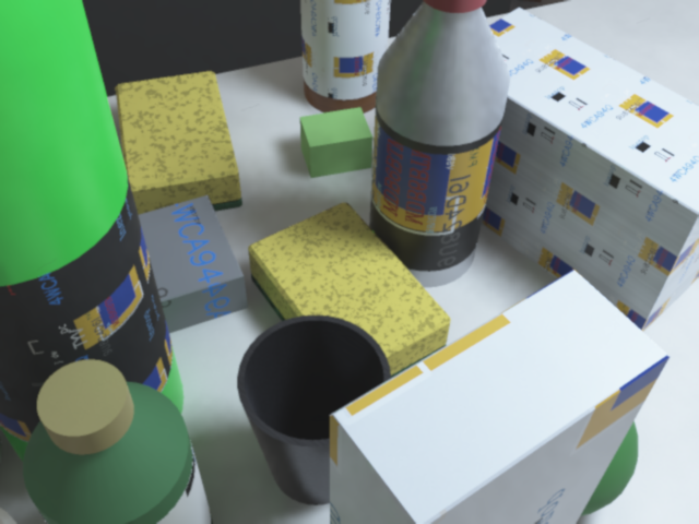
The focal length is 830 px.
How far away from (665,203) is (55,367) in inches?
11.15

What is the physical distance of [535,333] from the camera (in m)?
0.245

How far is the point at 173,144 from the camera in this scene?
51.1 cm

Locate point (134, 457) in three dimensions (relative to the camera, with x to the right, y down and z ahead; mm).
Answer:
(-76, 69, 294)

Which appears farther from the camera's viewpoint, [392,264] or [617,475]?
[392,264]

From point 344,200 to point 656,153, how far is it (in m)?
0.194

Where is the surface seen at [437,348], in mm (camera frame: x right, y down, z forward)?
(47, 46, 445)

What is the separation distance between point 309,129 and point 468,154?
152 millimetres

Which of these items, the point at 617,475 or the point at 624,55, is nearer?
the point at 617,475

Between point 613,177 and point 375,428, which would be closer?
point 375,428

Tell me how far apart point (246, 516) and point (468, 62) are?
234mm

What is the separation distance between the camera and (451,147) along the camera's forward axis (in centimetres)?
39.9

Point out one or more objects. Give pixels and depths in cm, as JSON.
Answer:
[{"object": "bottle", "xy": [110, 453], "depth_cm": 28.9}, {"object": "cup", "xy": [305, 394], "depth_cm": 40.4}, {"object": "sponge", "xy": [177, 142], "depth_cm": 51.2}, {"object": "box", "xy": [192, 263], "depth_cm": 45.2}]

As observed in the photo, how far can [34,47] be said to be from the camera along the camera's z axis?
0.235m

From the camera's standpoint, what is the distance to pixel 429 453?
0.219 meters

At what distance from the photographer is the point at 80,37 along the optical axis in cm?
25.4

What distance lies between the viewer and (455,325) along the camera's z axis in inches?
18.31

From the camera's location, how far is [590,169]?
42.1 centimetres
